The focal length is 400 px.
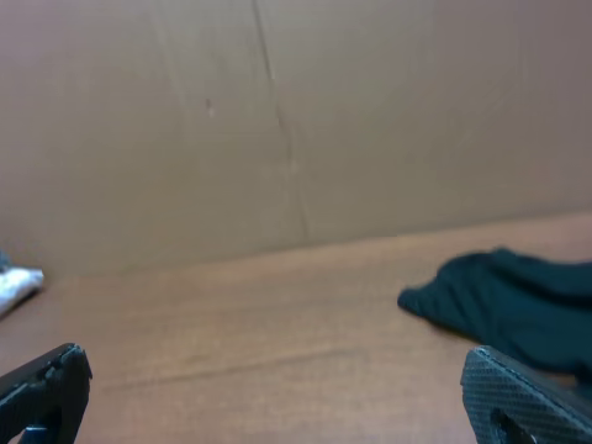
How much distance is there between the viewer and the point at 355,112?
57.8cm

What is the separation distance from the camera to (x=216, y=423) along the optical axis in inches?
13.92

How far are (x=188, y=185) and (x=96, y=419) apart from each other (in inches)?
14.46

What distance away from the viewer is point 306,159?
2.008 ft

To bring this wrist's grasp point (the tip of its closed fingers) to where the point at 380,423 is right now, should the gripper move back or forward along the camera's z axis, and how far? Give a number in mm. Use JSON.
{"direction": "forward", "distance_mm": 228}

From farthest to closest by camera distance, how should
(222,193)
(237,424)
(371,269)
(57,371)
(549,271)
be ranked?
(222,193), (371,269), (549,271), (237,424), (57,371)

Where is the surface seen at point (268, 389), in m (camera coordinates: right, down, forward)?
(-0.027, 0.159, 0.380)

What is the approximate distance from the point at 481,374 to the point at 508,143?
0.56 metres

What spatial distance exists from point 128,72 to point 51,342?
0.41m

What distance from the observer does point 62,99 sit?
610mm

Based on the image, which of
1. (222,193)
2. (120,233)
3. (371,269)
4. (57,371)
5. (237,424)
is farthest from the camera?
(120,233)

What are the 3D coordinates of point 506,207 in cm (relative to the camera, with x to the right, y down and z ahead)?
(31.1, -2.1, 60.8)

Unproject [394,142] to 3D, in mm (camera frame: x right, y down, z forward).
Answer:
(142, -116, 589)

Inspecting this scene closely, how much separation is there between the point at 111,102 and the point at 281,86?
0.27 meters

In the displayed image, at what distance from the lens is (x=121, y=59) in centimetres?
57.7

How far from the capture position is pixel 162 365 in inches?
17.56

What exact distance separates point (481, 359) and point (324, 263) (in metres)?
0.51

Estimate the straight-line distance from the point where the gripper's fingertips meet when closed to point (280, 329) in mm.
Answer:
382

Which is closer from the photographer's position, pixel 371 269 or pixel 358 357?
pixel 358 357

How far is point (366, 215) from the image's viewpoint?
0.64 meters

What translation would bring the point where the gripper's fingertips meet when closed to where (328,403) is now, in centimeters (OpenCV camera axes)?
(3.4, 12.5, 25.6)

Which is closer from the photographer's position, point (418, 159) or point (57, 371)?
point (57, 371)

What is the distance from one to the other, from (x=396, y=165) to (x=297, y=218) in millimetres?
173

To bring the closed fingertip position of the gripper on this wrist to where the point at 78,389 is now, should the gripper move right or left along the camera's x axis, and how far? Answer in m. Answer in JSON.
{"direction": "left", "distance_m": 0.044}

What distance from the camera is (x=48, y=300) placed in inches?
26.52

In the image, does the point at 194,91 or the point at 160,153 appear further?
the point at 160,153

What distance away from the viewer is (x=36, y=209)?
2.286 feet
